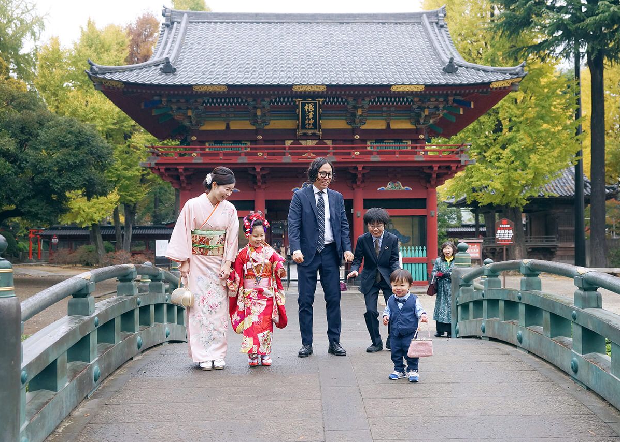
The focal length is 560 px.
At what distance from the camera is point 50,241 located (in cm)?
3472

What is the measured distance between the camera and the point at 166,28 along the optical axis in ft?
75.4

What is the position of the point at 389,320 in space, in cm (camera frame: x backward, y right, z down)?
(-478, 67, 84)

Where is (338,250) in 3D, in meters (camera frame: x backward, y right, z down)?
(-5.50, 0.28, 0.29)

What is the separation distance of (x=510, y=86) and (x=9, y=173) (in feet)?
53.2

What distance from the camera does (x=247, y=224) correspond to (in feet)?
17.0

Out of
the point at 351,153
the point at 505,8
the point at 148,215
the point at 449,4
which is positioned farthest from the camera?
the point at 148,215

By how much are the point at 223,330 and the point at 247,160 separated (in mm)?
12735

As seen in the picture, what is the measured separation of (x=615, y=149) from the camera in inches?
1003

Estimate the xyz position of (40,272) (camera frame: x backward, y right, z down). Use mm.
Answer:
(-25358, -12088, 2315)

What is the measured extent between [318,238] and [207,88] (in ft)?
42.1

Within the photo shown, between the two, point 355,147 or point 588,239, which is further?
point 588,239

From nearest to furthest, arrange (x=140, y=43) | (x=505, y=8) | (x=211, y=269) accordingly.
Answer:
(x=211, y=269) → (x=505, y=8) → (x=140, y=43)

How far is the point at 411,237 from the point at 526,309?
13138 millimetres

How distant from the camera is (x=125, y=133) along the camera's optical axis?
2783cm

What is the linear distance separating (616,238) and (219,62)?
19.3m

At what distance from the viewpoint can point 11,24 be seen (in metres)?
25.1

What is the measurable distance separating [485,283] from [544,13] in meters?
16.9

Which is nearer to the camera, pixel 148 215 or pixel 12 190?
pixel 12 190

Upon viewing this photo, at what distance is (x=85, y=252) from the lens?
29249 millimetres

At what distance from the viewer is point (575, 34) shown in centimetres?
2032

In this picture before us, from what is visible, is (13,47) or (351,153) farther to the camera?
(13,47)

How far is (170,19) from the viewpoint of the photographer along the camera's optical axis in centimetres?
2327
